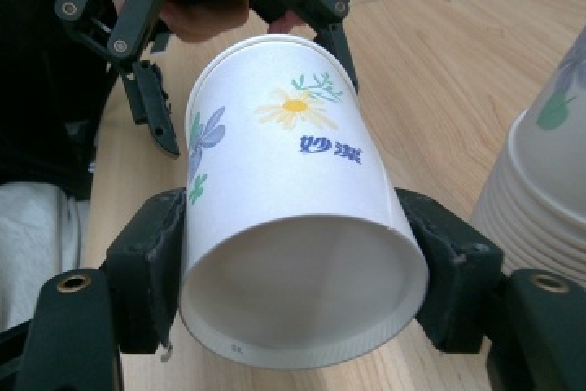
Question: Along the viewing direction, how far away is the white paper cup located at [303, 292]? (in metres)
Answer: 0.076 metres.

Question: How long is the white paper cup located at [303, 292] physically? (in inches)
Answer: I'd say 3.4 inches.

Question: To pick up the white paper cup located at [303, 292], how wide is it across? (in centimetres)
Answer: Something like 4.6 centimetres.

